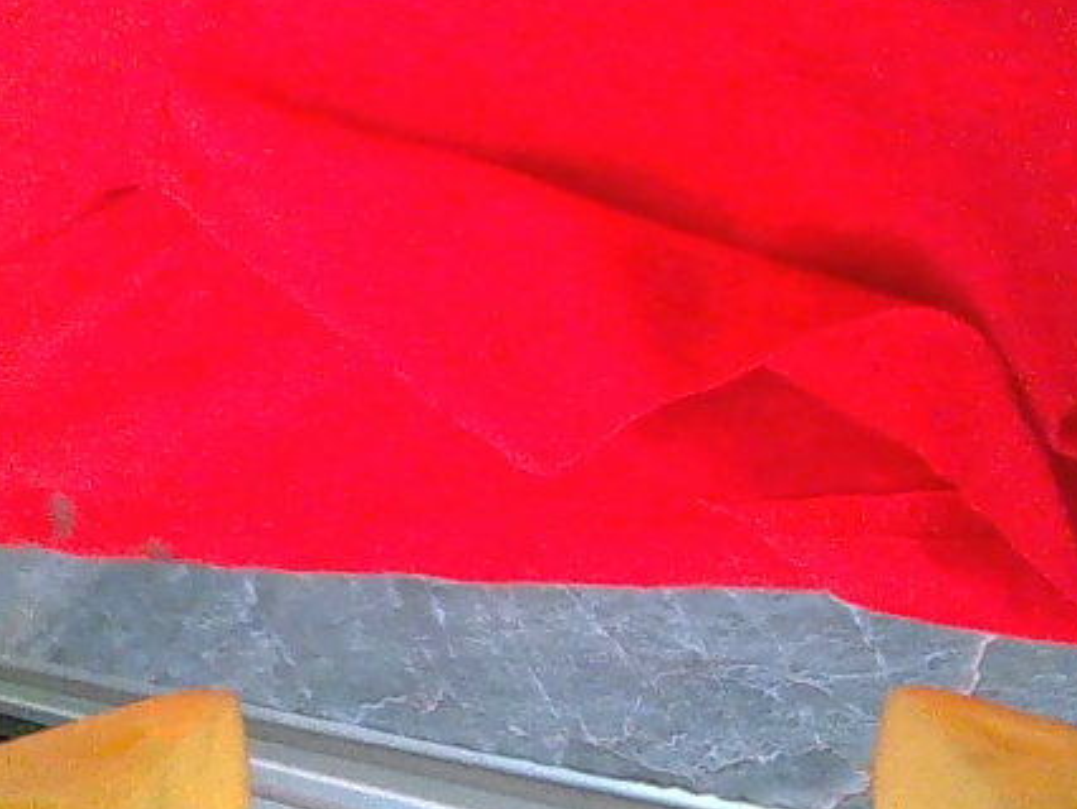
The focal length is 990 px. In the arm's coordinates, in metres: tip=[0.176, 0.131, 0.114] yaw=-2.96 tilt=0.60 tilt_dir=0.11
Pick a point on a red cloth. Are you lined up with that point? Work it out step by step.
Red cloth: pixel (656, 175)
Going straight down, the gripper lands at: (840, 426)
Gap right in the image ≈ -0.032 m
Gap up in the image ≈ 0.035 m
Image right, in the arm's axes = (cos(yaw), sin(yaw)) = (cos(-2.96), sin(-2.96)) = (-0.984, -0.181)
Image up, in the arm's axes = (-sin(yaw), cos(yaw)) = (0.181, -0.984)
Move = gap right × image right + gap up × image up = -0.032 × (-0.984, -0.181) + 0.035 × (0.181, -0.984) = (0.038, -0.029) m
Target = tip + move = (0.176, 0.131) + (0.038, -0.029) = (0.214, 0.102) m
Distance to move = √(0.038² + (-0.029)²) = 0.048 m
Lined up (within 0.02 m)? 0.048 ≥ 0.02, so no
